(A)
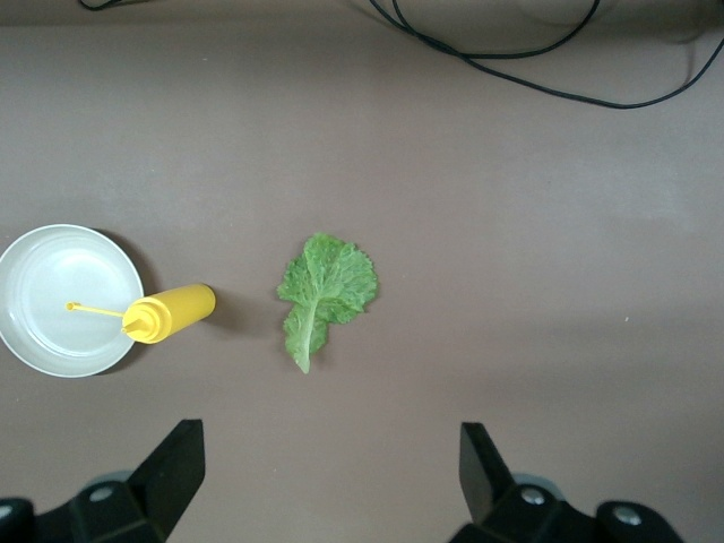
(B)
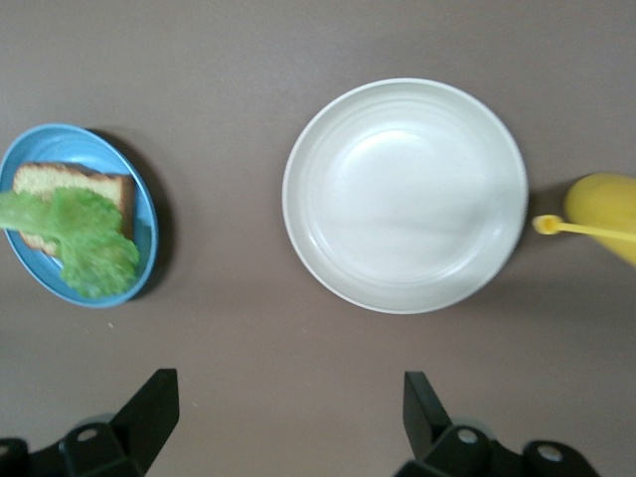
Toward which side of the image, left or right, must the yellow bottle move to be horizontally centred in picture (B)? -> left
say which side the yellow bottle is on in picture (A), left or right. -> left
